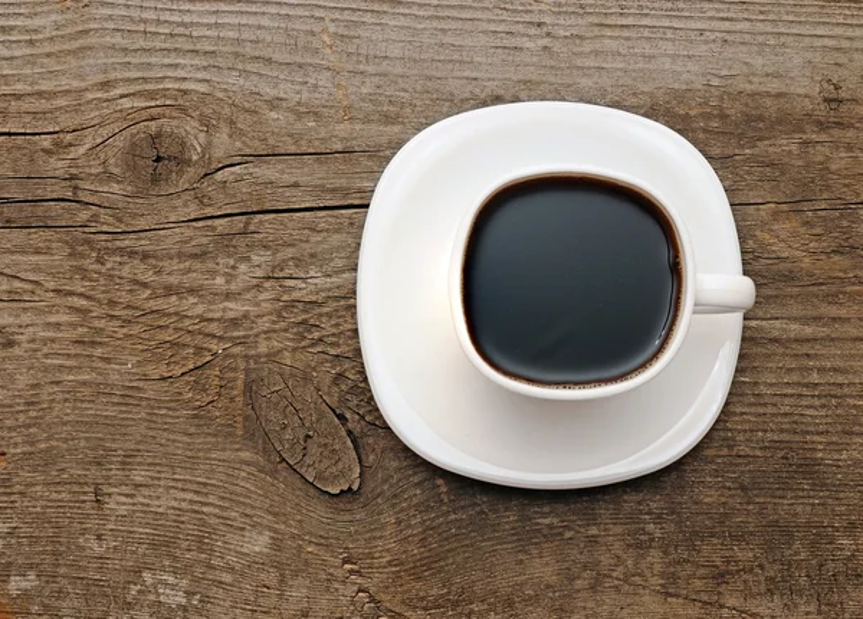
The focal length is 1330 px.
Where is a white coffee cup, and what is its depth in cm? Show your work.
Position in the image: (688, 295)
Opposite edges: (449, 287), (754, 295)
Span in the image = √((754 - 449)² + (295 - 287)²) = 305 px
True span ≈ 11.1 cm
Distance = focal length × true span / span in the image = 1330 × 11.1 / 305 = 48.4 cm
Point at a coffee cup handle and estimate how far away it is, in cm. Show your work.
Position in the image: (722, 294)
Opposite edges: (695, 295), (754, 292)
Span in the image = √((754 - 695)² + (295 - 292)²) = 59 px
True span ≈ 2.2 cm
Distance = focal length × true span / span in the image = 1330 × 2.2 / 59 = 49.6 cm
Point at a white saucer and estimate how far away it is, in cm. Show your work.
Position in the image: (426, 324)
Opposite edges: (475, 111), (587, 485)
Span in the image = √((587 - 475)² + (485 - 111)²) = 390 px
True span ≈ 15.6 cm
Distance = focal length × true span / span in the image = 1330 × 15.6 / 390 = 53.2 cm
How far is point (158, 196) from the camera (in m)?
0.566
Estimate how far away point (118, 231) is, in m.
0.565
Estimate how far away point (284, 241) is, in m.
0.565
